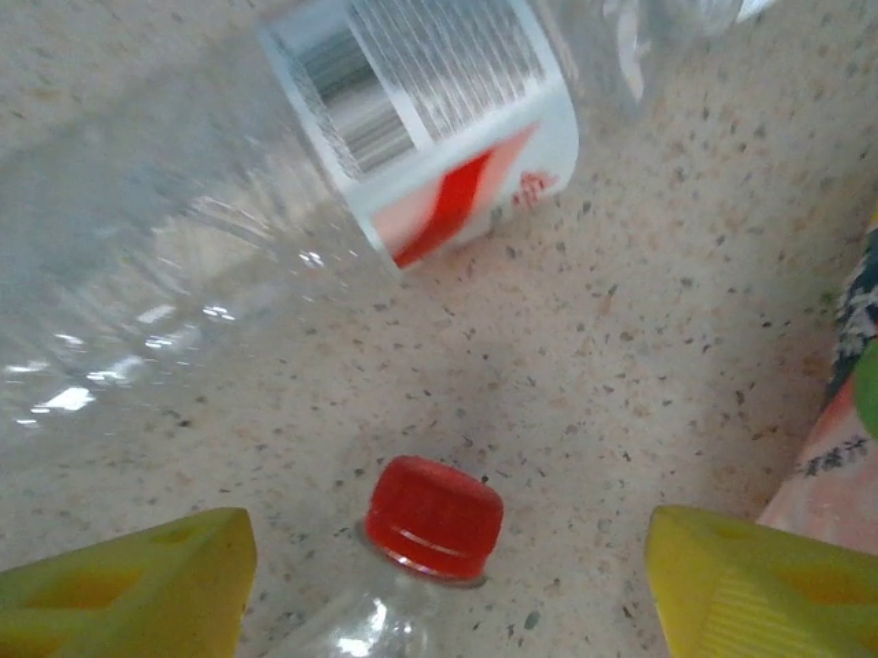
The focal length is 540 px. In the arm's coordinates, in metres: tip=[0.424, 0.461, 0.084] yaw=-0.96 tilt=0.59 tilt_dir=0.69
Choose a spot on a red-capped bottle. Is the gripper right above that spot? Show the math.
Red-capped bottle: at (431, 527)
Spot straight below the gripper: (453, 510)
Offset right in the picture ≈ -0.005 m
Offset up in the picture ≈ -0.003 m
Picture right, in the arm's axes = (cos(yaw), sin(yaw)) = (cos(-0.96), sin(-0.96)) = (0.574, -0.819)
Picture up, in the arm's axes = (-sin(yaw), cos(yaw)) = (0.819, 0.574)
Move = offset right × picture right + offset up × picture up = -0.005 × (0.574, -0.819) + (-0.003) × (0.819, 0.574) = (-0.005, 0.002) m
Target = tip + move = (0.424, 0.461) + (-0.005, 0.002) = (0.419, 0.463) m
Length of the move = √((-0.005)² + 0.002²) = 0.005 m
Lined up (within 0.02 m)? 0.005 < 0.02, so yes
